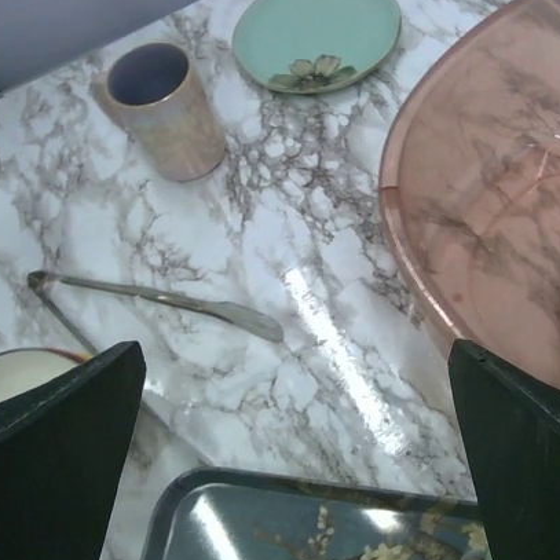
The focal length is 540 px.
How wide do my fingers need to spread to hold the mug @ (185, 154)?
That'd be about 8.0 centimeters.
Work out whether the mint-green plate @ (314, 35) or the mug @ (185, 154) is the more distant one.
The mint-green plate, by depth.
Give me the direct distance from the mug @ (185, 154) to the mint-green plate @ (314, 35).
approx 23.6 centimeters
